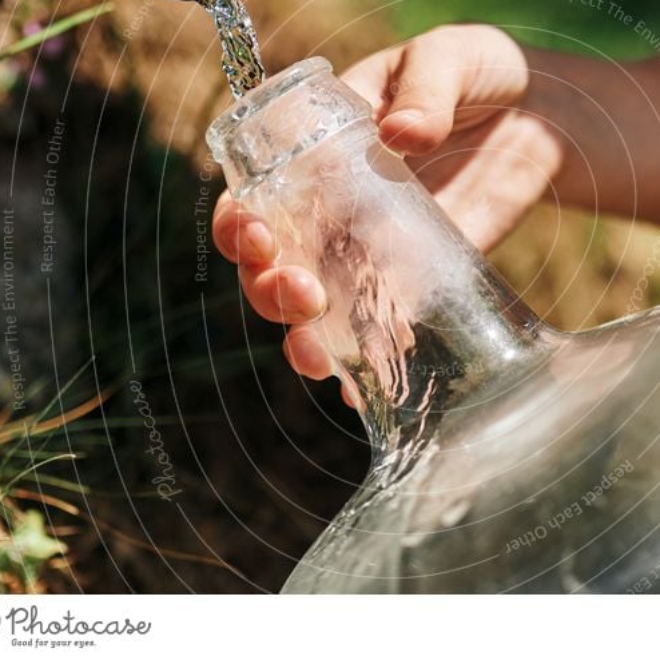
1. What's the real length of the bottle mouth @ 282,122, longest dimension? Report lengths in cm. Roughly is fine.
5 cm or so.
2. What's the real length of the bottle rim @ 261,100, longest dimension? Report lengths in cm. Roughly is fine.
4 cm or so.
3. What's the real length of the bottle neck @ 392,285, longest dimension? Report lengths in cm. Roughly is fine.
11 cm or so.
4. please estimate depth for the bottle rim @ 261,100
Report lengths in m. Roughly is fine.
It's about 0.53 m away.
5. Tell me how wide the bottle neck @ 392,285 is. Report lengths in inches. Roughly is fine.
Something like 2 in.
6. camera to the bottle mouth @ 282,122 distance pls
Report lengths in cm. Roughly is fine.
Depth: 53 cm.
